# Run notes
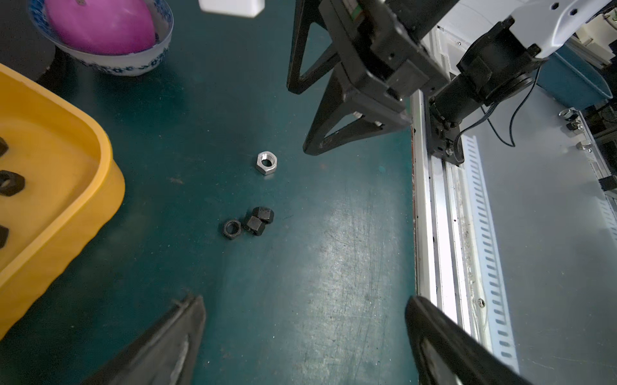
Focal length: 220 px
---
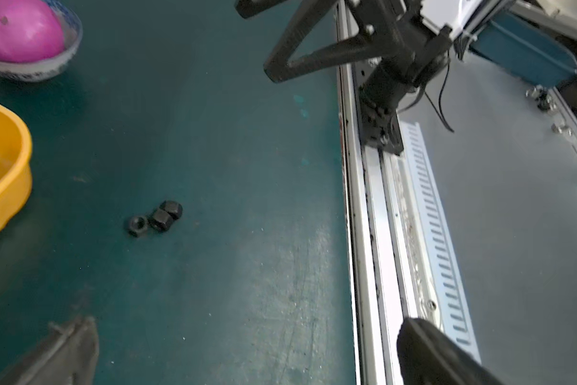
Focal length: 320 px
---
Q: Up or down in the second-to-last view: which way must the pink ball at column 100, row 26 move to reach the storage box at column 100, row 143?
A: down
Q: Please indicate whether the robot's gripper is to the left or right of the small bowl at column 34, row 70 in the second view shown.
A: right
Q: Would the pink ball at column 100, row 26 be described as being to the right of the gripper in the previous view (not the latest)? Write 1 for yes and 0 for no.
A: 0
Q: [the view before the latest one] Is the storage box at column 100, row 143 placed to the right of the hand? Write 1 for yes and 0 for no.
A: 0
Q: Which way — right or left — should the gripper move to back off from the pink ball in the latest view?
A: right
